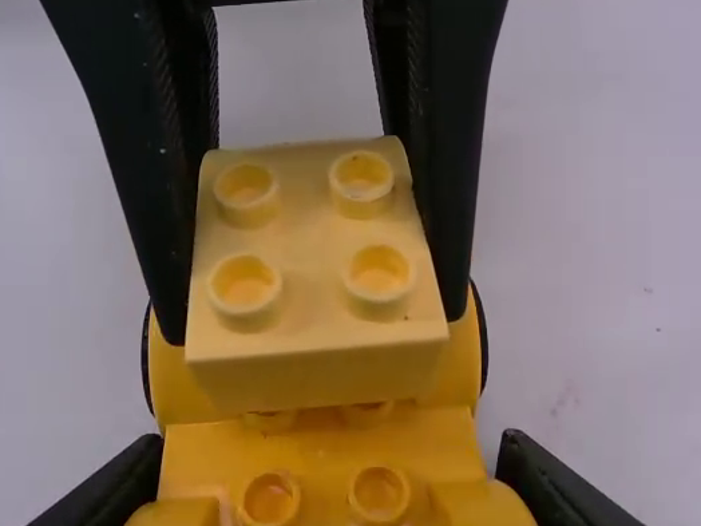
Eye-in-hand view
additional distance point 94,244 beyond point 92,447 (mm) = 36
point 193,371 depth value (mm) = 69
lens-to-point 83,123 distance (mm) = 176
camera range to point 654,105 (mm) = 186
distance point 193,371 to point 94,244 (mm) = 89
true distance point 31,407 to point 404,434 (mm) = 81
